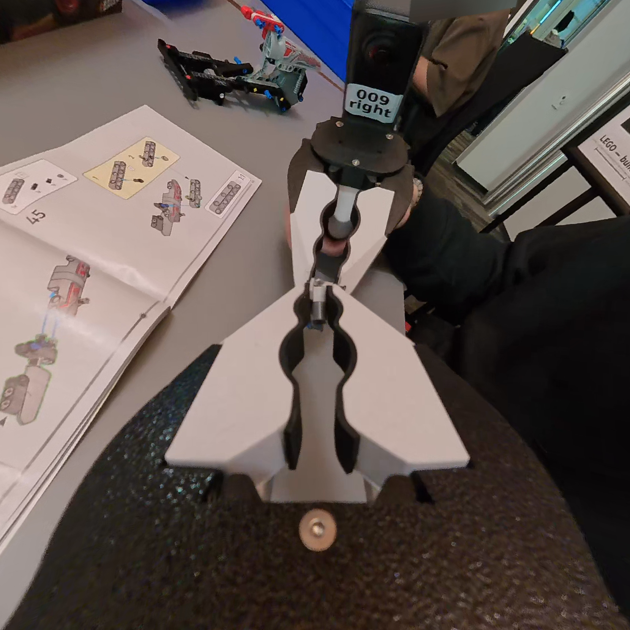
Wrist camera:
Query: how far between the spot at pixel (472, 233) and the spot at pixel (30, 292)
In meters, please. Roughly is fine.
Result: 0.39 meters
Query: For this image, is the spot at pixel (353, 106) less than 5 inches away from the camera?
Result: No
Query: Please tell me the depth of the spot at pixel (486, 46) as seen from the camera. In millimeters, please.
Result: 906 millimeters
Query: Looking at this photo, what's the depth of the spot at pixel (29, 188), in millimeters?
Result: 199 millimeters
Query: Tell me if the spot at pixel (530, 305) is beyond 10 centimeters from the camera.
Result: Yes
